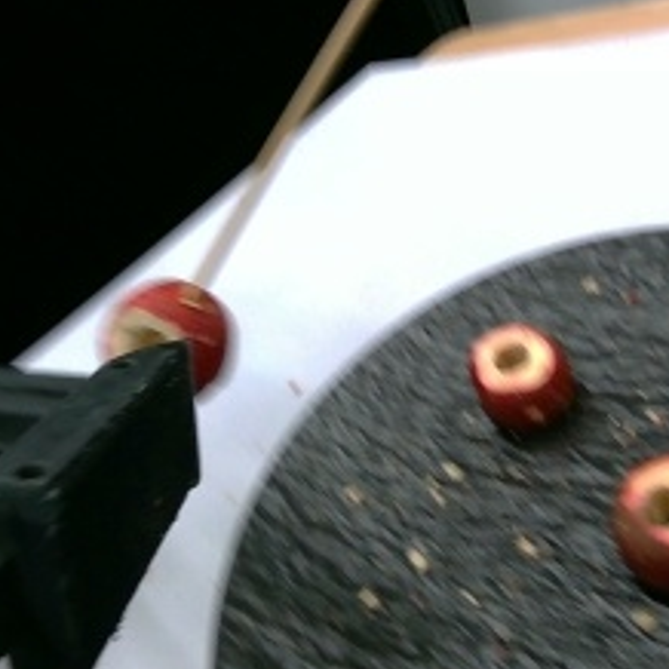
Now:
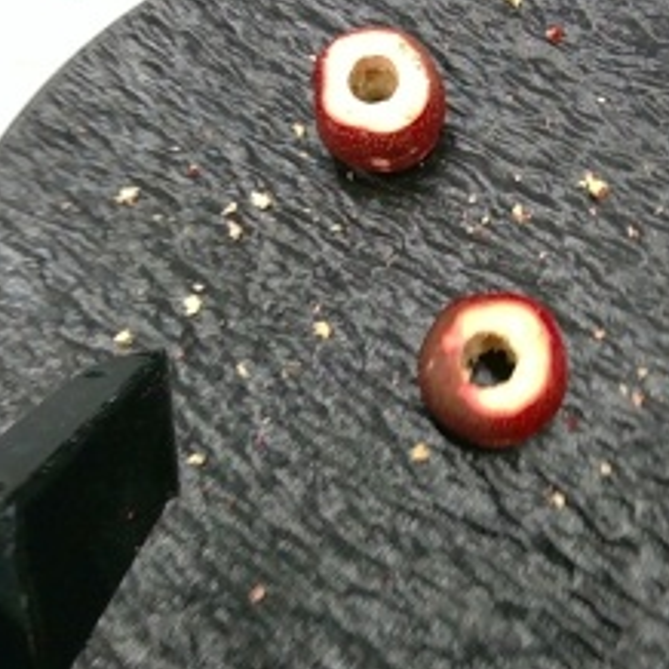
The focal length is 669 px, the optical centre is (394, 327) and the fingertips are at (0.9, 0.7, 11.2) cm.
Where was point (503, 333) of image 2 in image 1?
out of view
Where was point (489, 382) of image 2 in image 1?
out of view
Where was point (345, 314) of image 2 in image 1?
[542, 532]
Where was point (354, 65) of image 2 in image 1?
[494, 351]
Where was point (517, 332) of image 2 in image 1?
out of view
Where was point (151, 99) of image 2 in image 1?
[356, 440]
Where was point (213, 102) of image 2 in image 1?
[403, 424]
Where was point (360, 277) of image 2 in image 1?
[546, 502]
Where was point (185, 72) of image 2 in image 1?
[379, 411]
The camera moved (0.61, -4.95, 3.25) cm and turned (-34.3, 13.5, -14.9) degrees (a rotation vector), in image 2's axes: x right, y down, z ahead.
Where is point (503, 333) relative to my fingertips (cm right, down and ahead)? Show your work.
Same point in image 1: out of view, so can't triangulate
Depth by eye: about 12.4 cm
Right of the camera = (x - centre x) * depth / focal length = (503 - 394) * 12.4 / 669 = 2.0 cm
Down from the camera = (y - centre y) * depth / focal length = (333 - 327) * 12.4 / 669 = 0.1 cm
From the fingertips = (right, down, depth) - fingertips = (2.0, 0.1, 12.4) - (0.9, 0.7, 11.2) = (1.1, -0.6, 1.2) cm
Between the fingers? maybe
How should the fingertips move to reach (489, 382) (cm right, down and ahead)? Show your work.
Same point in image 1: out of view, so can't triangulate
Depth by eye: about 12.7 cm
Right of the camera = (x - centre x) * depth / focal length = (489 - 394) * 12.7 / 669 = 1.8 cm
Down from the camera = (y - centre y) * depth / focal length = (382 - 327) * 12.7 / 669 = 1.0 cm
From the fingertips = (right, down, depth) - fingertips = (1.8, 1.0, 12.7) - (0.9, 0.7, 11.2) = (0.9, 0.3, 1.5) cm
Between the fingers? maybe
